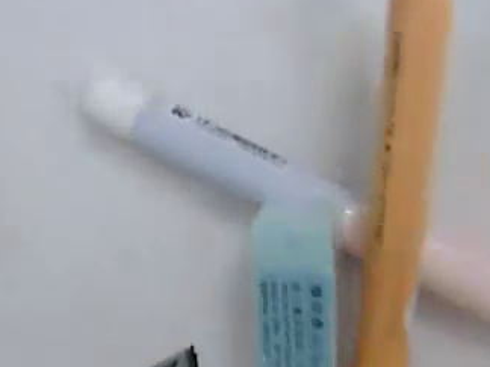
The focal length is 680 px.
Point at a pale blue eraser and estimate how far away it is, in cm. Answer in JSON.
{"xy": [294, 252], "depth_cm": 14.8}
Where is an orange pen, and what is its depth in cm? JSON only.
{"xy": [418, 21], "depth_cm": 14.0}
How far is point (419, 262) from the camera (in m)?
0.154
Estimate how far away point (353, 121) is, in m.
0.162
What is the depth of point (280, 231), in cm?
15.0
